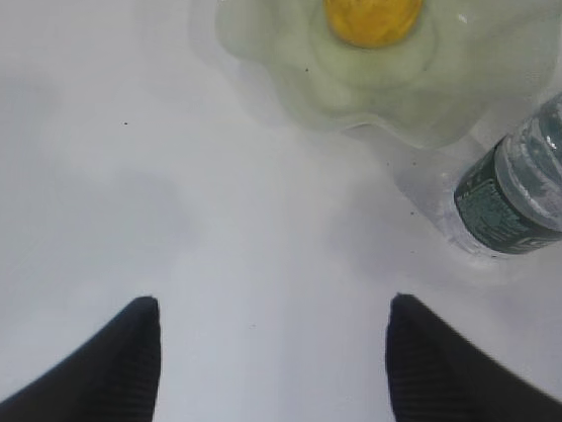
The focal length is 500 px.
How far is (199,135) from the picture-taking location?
13.03 inches

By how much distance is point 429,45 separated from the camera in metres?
0.355

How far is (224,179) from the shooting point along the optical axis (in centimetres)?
32.3

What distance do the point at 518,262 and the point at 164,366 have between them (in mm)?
223

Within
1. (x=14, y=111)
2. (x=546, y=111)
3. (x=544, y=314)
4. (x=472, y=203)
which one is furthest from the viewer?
(x=14, y=111)

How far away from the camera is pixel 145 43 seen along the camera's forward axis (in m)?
0.349

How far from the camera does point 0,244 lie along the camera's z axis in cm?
30.4

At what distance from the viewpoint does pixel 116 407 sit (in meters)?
0.090

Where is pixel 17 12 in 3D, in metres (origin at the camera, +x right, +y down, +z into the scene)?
(-0.189, -0.142, 0.352)

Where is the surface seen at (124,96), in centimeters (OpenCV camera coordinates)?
(-10.7, -7.8, 33.6)

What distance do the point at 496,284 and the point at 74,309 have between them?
0.255m

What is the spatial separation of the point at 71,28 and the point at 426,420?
13.84 inches

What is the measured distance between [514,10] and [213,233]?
0.805 feet

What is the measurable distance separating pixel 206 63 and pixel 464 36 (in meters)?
0.182

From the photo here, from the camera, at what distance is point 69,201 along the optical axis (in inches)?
12.36

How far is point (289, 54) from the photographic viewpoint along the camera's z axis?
1.138 feet

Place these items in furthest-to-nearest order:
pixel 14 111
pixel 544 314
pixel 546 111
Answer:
pixel 14 111 > pixel 544 314 > pixel 546 111

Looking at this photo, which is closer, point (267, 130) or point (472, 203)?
point (472, 203)

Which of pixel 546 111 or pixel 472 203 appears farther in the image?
pixel 472 203

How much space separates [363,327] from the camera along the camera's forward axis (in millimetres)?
300

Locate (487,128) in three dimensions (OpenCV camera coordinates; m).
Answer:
(0.139, -0.056, 0.342)

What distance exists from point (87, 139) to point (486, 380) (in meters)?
0.302

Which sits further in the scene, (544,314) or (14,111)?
(14,111)
